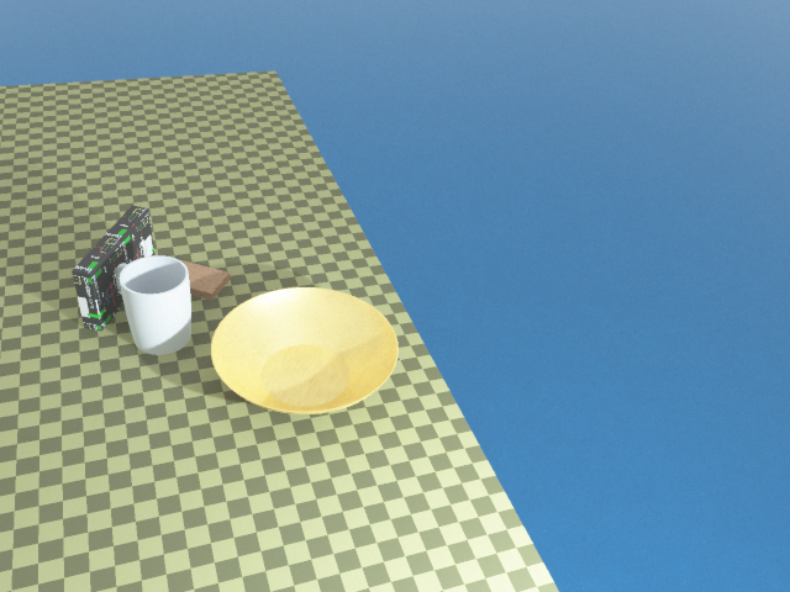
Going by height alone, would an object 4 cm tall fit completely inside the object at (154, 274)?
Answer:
Yep.
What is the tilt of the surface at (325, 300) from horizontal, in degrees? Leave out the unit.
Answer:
49
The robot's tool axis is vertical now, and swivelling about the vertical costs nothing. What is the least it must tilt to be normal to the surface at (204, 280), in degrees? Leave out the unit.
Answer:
0
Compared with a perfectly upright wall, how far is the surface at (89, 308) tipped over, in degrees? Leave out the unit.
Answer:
0
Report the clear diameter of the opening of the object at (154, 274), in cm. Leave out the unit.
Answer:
8
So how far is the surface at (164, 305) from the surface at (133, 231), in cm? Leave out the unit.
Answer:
17
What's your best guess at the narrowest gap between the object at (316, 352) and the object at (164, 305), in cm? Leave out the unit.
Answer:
5
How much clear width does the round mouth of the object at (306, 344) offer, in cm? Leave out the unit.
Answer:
22
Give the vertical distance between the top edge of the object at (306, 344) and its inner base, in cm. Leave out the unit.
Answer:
5
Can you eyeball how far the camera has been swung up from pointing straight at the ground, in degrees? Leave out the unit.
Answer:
52
